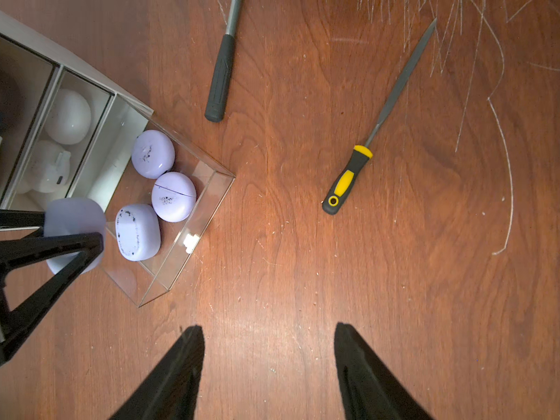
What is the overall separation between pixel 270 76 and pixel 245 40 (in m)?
0.05

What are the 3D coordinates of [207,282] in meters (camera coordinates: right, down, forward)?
(-0.079, 0.073, 0.254)

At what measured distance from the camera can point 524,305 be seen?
0.613 ft

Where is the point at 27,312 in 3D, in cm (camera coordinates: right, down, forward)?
(-16.3, 6.2, 14.7)

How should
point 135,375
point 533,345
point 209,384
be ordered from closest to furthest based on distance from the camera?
1. point 533,345
2. point 209,384
3. point 135,375

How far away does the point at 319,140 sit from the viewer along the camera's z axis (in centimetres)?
22.3

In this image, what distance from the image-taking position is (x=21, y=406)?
0.33 m

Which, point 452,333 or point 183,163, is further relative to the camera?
point 183,163

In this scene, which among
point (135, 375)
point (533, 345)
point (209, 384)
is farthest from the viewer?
point (135, 375)

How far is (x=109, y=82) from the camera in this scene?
0.25 metres

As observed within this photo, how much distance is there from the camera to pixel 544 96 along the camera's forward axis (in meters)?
0.18

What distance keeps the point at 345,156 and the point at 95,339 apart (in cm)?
36.6

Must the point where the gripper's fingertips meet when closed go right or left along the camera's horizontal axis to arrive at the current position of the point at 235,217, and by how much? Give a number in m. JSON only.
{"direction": "left", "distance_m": 0.045}

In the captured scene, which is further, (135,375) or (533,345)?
(135,375)

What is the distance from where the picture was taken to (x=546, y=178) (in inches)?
7.22

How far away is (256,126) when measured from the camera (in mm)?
239

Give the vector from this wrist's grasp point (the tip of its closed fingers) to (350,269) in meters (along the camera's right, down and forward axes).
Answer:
(0.066, 0.001, 0.120)

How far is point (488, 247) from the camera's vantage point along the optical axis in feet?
0.63

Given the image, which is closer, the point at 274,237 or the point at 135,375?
the point at 274,237

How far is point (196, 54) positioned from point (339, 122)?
0.576 ft

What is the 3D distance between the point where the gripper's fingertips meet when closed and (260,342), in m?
0.16

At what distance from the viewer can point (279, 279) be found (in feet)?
0.77

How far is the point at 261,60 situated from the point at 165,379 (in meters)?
0.25

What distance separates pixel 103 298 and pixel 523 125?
1.488 feet

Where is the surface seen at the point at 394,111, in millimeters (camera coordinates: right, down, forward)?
(99, -79, 207)

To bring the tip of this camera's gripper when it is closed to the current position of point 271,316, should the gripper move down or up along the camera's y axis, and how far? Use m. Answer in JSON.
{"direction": "down", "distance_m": 0.049}

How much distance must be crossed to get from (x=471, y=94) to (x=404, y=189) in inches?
3.38
